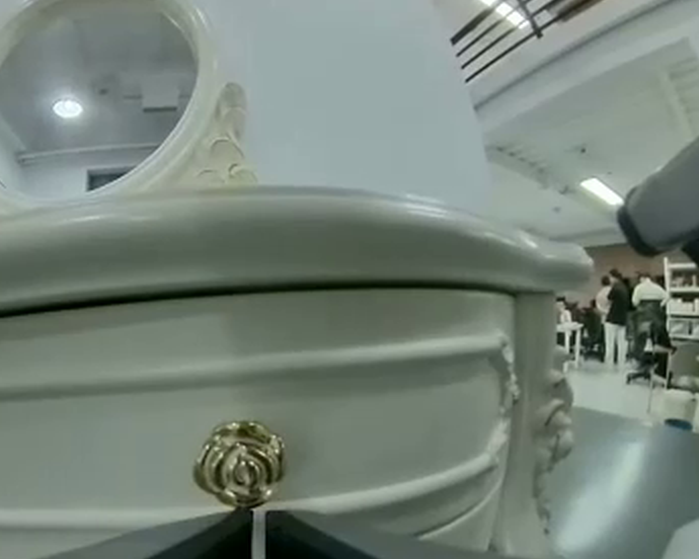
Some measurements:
Operator: The point at <27, 199> is it farther from camera than the gold rose knob at <240, 462>?
Robot: Yes.
Operator: How far from the camera would you say the point at <497, 300> is? (Unit: cm)
Robot: 17.2cm.
Operator: How much further away from here is the point at <462, 124> than the drawer at <120, 428>? (Unit: cm)
Robot: 86.5cm.
Operator: Camera-to-point at <278, 314> range? (Unit: cm)
Robot: 11.4cm.
Operator: Estimate the camera's range to the point at <189, 126>. (Unit: cm)
Robot: 48.8cm.
Operator: I'd like the distance from the camera to the point at <357, 444>. (Unit: cm)
Robot: 11.8cm.
